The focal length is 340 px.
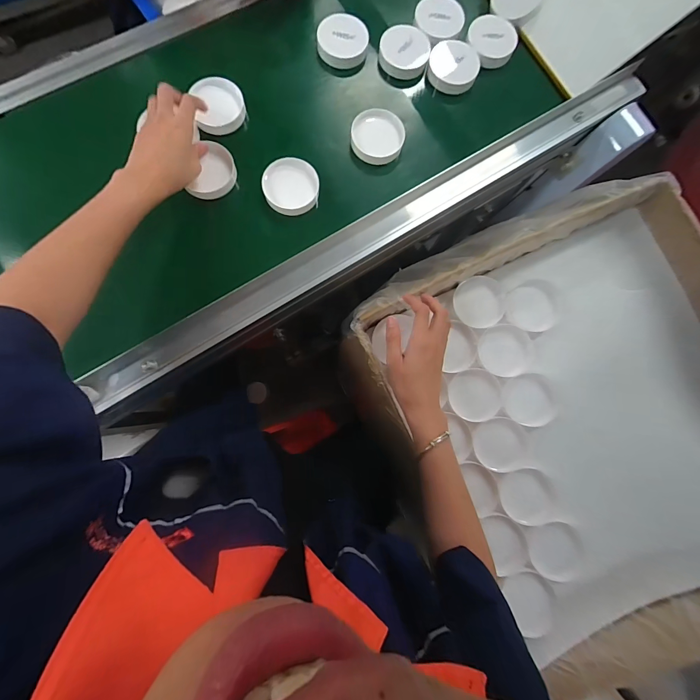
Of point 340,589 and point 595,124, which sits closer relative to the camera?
point 340,589

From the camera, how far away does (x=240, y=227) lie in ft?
1.646

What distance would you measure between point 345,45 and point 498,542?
778mm

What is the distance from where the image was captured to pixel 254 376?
117.1cm

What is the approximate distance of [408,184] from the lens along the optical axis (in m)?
0.496

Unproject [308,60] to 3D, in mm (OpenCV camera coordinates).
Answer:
(-66, -457, 534)

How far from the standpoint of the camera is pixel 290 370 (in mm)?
1109

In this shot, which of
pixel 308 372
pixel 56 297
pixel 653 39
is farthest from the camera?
pixel 308 372

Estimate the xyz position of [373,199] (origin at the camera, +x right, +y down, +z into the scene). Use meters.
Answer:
(0.035, -0.225, 0.506)

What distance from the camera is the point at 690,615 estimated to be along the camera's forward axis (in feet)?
1.405

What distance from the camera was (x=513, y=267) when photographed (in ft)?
1.716

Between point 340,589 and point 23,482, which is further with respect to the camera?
point 340,589

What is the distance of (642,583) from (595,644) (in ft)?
0.742

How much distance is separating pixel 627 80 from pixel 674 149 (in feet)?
1.486

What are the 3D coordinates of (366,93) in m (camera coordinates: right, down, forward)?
(0.025, -0.403, 0.531)

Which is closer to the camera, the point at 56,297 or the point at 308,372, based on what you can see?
the point at 56,297

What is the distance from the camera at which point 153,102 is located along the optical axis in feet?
1.392

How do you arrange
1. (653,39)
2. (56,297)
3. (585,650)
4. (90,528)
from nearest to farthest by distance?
1. (90,528)
2. (56,297)
3. (585,650)
4. (653,39)

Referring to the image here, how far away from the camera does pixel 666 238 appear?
46.4 cm

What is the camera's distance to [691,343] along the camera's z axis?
490mm

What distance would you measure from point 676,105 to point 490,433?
1.291 metres

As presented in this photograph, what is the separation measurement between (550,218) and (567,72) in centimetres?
27.0

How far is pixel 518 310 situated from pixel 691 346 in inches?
9.99
